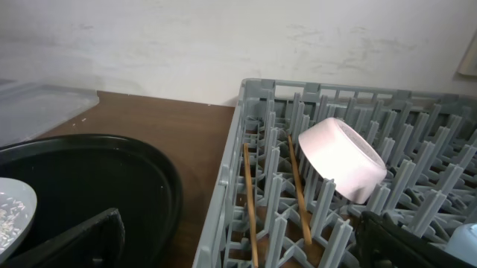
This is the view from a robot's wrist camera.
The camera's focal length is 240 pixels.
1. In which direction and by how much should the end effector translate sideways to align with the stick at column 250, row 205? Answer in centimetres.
Right by 1.7 cm
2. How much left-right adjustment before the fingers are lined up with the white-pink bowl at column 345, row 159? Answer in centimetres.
Right by 12.4 cm
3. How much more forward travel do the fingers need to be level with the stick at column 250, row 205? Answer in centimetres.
16.9 cm
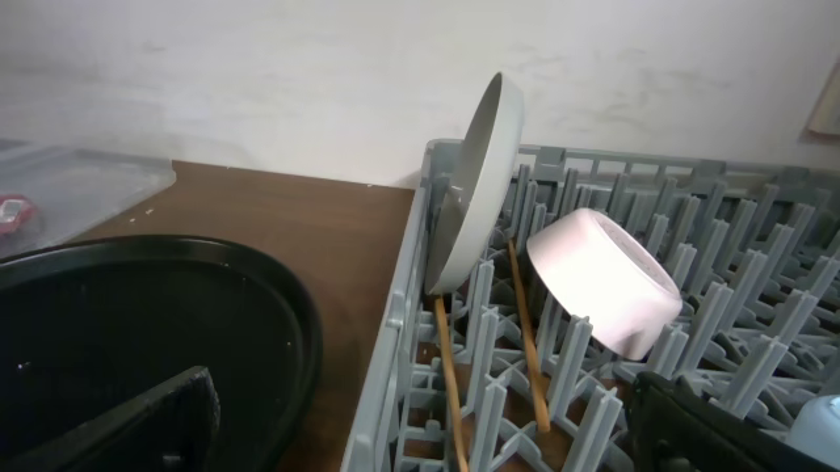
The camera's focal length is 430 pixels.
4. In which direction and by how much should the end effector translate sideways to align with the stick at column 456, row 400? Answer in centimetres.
Right by 2.5 cm
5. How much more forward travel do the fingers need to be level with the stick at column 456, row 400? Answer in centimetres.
13.1 cm
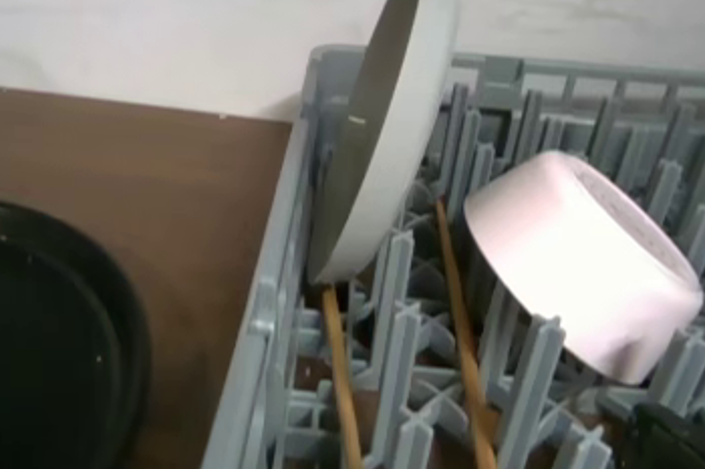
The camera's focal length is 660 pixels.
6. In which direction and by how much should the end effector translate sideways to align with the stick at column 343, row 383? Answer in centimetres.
Right by 2.2 cm
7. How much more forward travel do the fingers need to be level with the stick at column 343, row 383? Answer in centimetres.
16.8 cm
